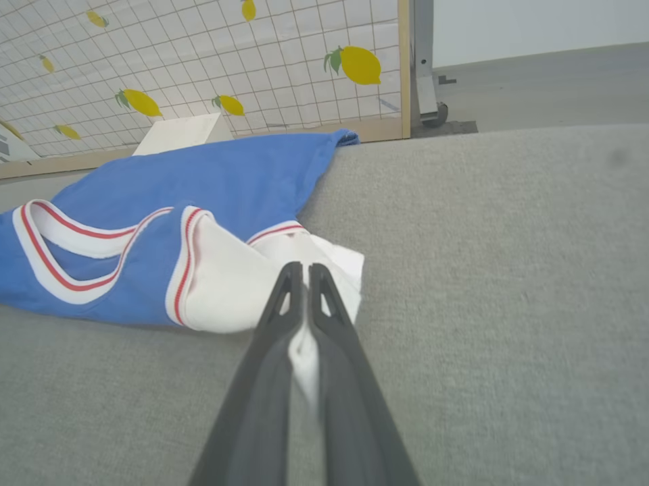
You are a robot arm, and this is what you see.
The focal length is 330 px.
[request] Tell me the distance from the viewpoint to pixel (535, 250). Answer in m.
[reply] 0.222 m
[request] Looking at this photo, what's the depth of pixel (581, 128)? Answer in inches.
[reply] 11.8 in
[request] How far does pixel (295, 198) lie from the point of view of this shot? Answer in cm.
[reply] 27.6 cm
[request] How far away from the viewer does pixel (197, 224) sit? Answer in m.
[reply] 0.154 m
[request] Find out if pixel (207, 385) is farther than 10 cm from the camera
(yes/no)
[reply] Yes
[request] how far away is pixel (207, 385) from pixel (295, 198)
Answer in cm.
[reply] 15.4 cm
